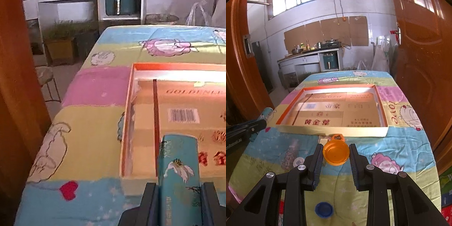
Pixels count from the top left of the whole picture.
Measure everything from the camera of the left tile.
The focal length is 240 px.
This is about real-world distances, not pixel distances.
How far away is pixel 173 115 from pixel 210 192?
0.214m

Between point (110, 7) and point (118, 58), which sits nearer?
point (118, 58)

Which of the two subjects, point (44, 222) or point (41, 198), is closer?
point (44, 222)

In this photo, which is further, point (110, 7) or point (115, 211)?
point (110, 7)

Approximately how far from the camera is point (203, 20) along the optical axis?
4.100ft

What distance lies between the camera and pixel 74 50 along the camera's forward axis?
190.1cm

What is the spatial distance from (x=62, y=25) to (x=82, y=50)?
1.070ft

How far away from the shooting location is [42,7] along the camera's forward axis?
173.8cm

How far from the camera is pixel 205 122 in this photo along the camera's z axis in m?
0.291

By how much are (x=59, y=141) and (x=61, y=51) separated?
5.679 ft

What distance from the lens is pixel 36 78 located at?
307 mm

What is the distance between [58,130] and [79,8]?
1.848m

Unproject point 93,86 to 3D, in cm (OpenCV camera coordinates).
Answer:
(-3.4, -4.5, 40.0)

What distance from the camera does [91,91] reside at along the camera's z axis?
38.7cm

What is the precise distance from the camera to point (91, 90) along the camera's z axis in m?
0.389

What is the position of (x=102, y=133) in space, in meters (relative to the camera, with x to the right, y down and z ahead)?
(-0.015, 0.027, 0.307)

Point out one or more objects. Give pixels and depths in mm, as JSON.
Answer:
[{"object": "teal box", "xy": [178, 187], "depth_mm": 113}]

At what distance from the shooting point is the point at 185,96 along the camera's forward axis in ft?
1.131
